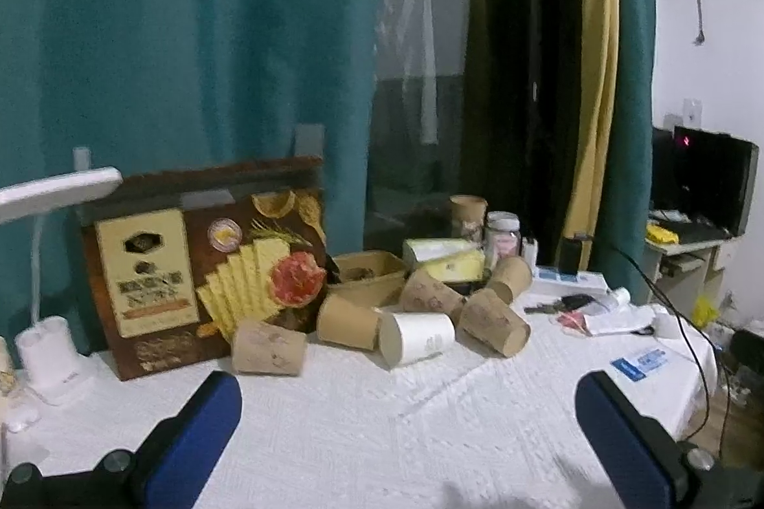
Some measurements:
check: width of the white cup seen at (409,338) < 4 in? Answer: Yes.
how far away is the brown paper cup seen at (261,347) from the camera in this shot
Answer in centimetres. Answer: The brown paper cup seen at (261,347) sits about 46.2 cm away.
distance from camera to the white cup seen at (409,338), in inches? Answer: Somewhere near 19.6 in.
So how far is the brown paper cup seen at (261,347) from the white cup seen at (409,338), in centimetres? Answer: It's about 18.7 cm.
